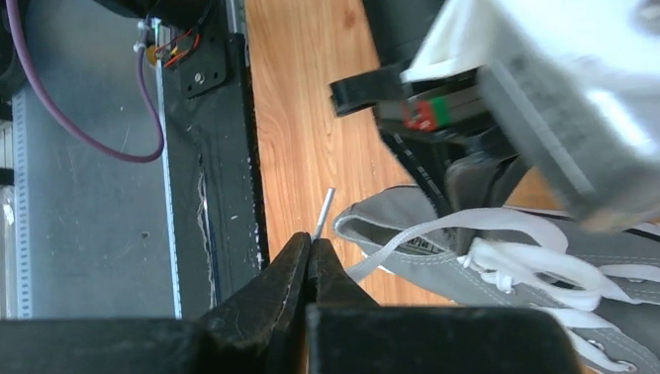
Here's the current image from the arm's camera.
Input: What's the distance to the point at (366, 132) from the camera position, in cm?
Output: Estimated at 35.3 centimetres.
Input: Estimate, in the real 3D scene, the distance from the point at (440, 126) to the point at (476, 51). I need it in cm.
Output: About 2.8 centimetres.
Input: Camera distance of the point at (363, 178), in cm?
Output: 35.1 centimetres or so.
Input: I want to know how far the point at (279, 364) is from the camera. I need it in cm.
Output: Estimated at 6.9 centimetres.
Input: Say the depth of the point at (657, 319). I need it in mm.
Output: The depth is 207 millimetres.
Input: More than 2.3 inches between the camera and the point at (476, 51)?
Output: yep
